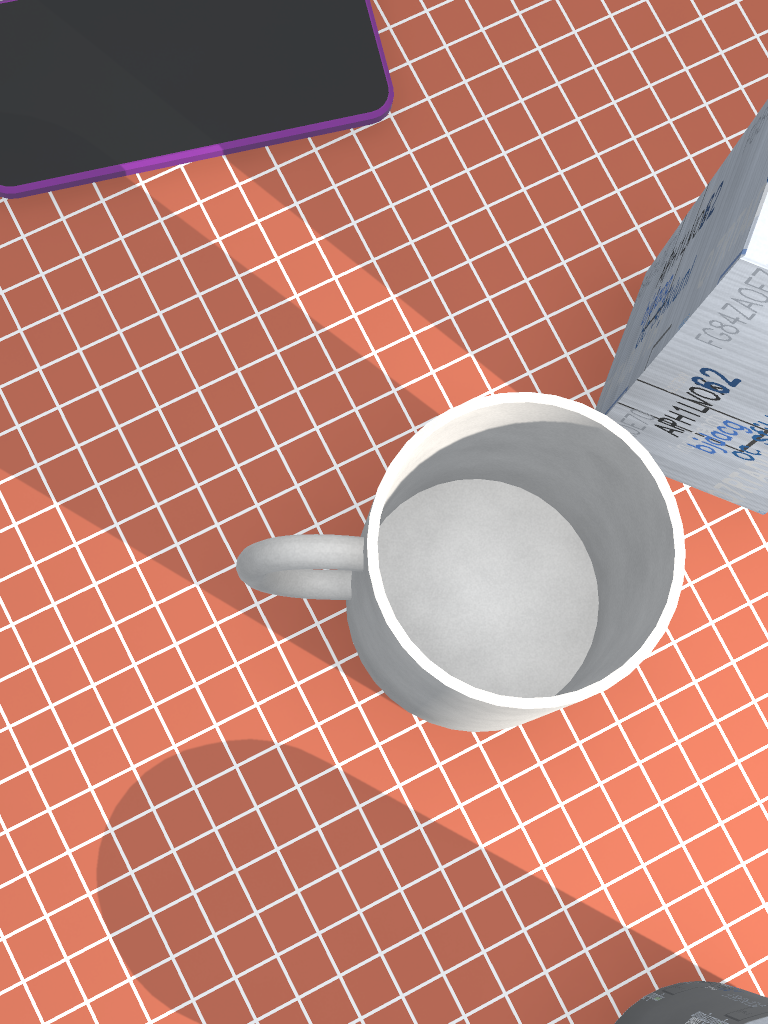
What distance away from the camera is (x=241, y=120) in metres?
0.602

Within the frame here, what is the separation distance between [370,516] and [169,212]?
0.599 feet

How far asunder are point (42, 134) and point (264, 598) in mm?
180

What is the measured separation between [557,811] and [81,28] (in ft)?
1.050

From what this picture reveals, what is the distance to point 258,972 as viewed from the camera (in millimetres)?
557

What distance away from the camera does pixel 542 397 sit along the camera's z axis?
0.483 m

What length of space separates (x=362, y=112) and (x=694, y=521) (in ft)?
0.612

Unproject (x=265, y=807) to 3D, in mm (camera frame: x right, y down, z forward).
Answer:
(-39, 98, 567)

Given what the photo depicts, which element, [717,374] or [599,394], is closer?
[717,374]

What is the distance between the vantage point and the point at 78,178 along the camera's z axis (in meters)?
0.595

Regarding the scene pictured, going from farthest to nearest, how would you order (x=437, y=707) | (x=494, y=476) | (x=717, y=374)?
(x=494, y=476)
(x=437, y=707)
(x=717, y=374)

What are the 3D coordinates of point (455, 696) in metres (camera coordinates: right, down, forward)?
(0.020, 0.052, 0.479)

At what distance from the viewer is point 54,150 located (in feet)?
1.951

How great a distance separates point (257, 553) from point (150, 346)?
0.128 metres

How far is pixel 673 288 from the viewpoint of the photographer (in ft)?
1.674

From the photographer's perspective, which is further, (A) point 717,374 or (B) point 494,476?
(B) point 494,476

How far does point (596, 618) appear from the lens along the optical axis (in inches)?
22.95

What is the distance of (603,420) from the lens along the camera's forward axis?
1.586ft

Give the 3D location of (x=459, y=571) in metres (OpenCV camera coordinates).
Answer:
(0.026, 0.020, 0.582)

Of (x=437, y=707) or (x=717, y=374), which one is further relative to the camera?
(x=437, y=707)

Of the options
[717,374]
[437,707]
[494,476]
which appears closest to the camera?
[717,374]

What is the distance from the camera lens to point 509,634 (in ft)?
1.902

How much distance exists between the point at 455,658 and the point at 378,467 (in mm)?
72
